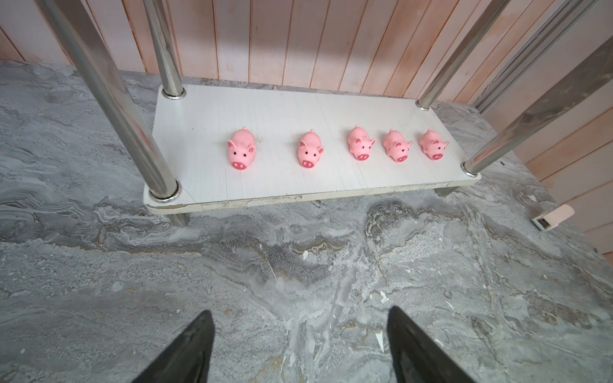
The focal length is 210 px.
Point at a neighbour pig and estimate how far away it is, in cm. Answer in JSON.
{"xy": [360, 142], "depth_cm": 30.0}
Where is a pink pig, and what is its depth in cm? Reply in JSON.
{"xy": [241, 145], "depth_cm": 25.0}
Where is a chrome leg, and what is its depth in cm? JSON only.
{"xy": [162, 37], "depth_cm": 24.8}
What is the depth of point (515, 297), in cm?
33.1
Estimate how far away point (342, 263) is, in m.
0.299
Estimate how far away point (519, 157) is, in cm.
56.5
